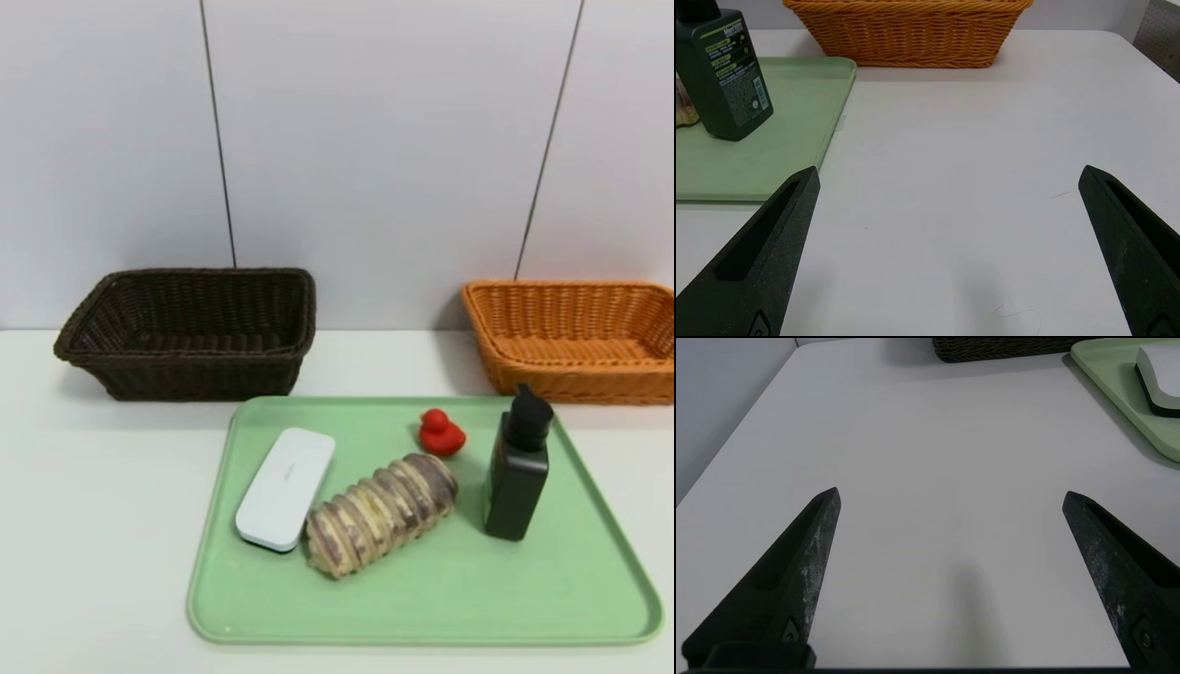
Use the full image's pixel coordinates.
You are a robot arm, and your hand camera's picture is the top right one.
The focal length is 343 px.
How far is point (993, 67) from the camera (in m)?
0.452
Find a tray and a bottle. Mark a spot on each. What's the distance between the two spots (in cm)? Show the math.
Tray: at (737, 174), depth ≈ 28.8 cm
Bottle: at (719, 79), depth ≈ 28.6 cm
Offset in the image plane ≈ 8.1 cm
Depth offset = 28.8 - 28.6 = 0.2 cm
Total distance = sqrt(offset in the image plane^2 + depth offset^2) = sqrt(8.1^2 + 0.2^2) = 8.1 cm
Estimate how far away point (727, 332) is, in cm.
6.1
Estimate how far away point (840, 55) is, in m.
0.447
